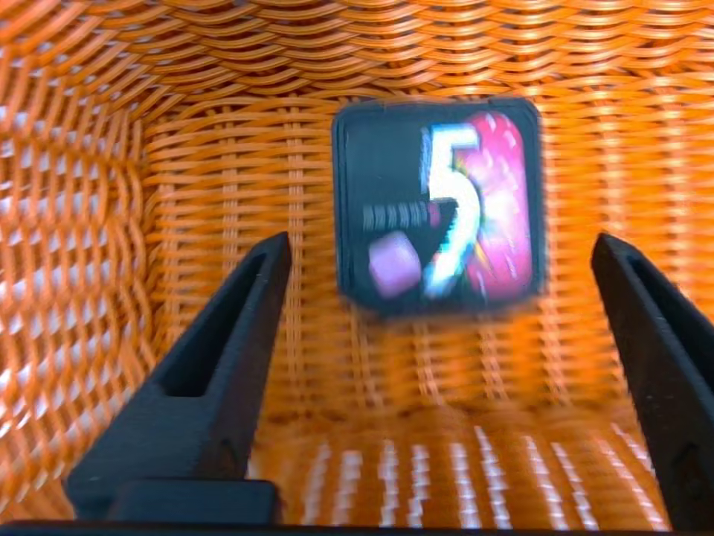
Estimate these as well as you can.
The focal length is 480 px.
pixel <495, 496> depth: 14.7 centimetres
lens-to-pixel <562, 106> distance: 17.8 centimetres
farther target (pixel <464, 373>, pixel <419, 24>): pixel <464, 373>
estimated depth of pixel <558, 71>: 17.5 centimetres
pixel <257, 109> depth: 19.1 centimetres
pixel <487, 424> distance from viewpoint: 17.6 centimetres
pixel <464, 373> → pixel <558, 71> length: 12.0 centimetres
